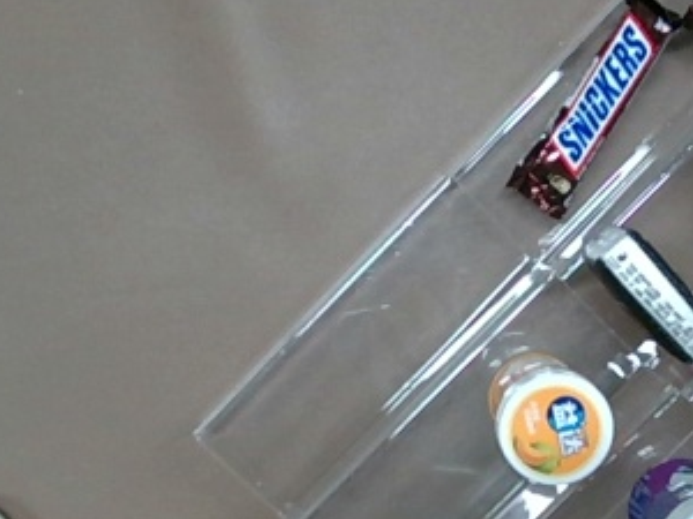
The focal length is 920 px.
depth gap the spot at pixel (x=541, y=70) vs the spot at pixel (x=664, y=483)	17.2 cm
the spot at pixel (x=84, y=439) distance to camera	59.6 cm
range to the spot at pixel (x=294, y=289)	58.2 cm
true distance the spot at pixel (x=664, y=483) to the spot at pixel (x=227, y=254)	30.6 cm
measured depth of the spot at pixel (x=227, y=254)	58.7 cm
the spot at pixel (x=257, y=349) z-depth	58.3 cm
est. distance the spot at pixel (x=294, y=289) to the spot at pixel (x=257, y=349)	4.4 cm
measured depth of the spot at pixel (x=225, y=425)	58.5 cm
